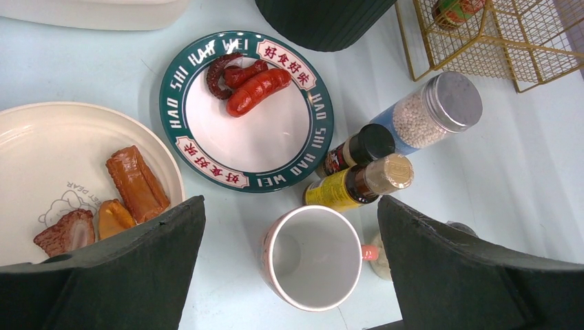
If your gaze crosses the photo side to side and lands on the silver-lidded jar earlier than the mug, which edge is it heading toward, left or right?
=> left
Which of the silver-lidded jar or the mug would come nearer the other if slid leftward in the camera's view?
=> the silver-lidded jar
